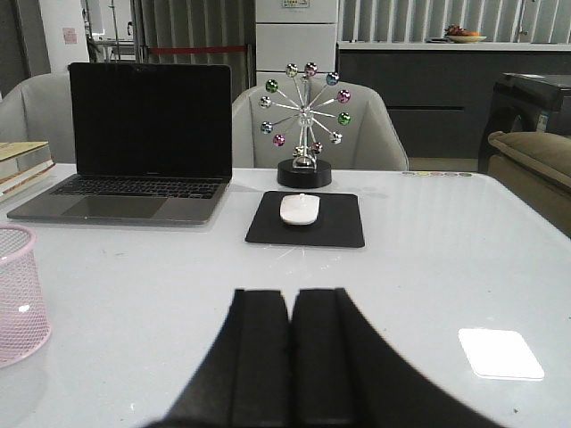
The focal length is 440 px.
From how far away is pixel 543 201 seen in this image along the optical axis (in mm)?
1203

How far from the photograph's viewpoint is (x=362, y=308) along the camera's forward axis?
0.45 m

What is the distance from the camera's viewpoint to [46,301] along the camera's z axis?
480 millimetres

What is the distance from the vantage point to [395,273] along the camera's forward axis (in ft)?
1.67

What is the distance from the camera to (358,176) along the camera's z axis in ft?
2.80

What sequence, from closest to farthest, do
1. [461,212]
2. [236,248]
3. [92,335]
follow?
1. [92,335]
2. [236,248]
3. [461,212]

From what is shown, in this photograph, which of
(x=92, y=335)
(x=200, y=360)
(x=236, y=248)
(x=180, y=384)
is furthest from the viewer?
(x=236, y=248)

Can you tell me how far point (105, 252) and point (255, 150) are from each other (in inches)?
18.15

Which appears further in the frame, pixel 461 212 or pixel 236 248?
pixel 461 212

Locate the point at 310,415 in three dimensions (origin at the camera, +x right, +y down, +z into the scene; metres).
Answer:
(0.004, 0.036, 0.076)

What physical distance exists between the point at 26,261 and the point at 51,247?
254 millimetres

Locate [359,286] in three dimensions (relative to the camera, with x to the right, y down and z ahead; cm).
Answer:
(7.8, 9.1, 48.5)

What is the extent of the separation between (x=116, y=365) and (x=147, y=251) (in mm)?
214

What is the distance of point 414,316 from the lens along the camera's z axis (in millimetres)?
433

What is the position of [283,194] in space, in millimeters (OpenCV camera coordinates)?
(-10, -17, 757)

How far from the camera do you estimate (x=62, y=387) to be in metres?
0.36

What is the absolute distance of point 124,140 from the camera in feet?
2.69

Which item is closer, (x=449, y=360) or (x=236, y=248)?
(x=449, y=360)

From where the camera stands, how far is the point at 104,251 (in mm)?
589

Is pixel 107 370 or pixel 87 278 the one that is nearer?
pixel 107 370

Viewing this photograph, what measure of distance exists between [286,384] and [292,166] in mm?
742

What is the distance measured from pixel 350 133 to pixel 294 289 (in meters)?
0.56

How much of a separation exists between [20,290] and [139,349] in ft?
0.37
